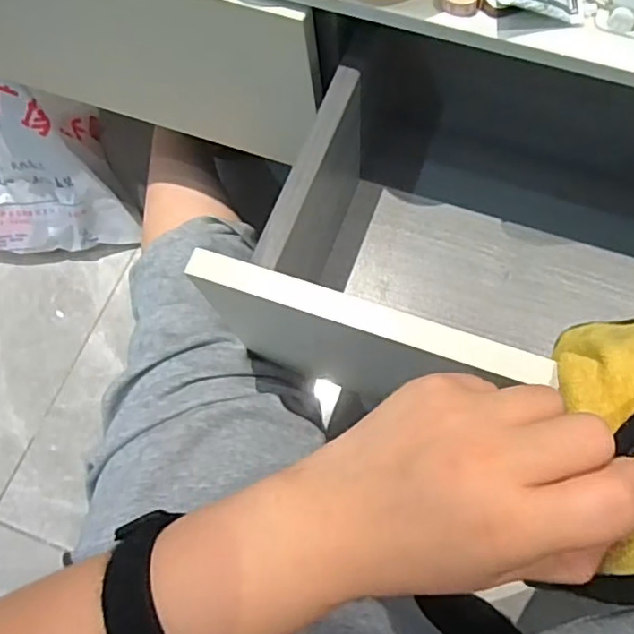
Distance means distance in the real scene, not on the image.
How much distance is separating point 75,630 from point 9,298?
0.712 meters

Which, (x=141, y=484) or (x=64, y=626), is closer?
(x=64, y=626)

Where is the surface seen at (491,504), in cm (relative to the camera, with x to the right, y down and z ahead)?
(5.6, 5.9, 19.2)

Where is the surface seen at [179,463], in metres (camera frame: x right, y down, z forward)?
(-0.098, 0.104, 0.459)

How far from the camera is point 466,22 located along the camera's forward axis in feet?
1.250

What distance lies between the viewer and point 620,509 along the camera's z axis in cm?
18.1

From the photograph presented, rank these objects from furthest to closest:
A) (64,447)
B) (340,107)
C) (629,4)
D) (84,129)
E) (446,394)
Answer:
1. (84,129)
2. (64,447)
3. (340,107)
4. (629,4)
5. (446,394)

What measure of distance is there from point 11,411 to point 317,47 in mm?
623

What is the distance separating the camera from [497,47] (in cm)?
38.0

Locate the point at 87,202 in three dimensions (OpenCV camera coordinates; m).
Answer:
(-0.296, -0.151, 0.798)

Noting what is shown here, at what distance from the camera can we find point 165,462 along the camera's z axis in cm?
45.7

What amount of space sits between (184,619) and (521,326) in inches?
14.97

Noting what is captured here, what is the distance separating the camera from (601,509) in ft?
0.598

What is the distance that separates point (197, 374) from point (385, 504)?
316 millimetres

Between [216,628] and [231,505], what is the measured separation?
0.136 feet

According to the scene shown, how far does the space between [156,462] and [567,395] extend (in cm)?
29.3

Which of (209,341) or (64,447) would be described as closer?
(209,341)

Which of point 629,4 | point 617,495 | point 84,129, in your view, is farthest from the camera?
point 84,129

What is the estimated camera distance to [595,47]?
0.370m

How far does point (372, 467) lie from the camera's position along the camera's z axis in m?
0.228

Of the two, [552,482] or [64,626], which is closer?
[552,482]

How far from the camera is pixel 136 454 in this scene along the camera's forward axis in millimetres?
471

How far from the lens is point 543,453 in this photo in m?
0.197
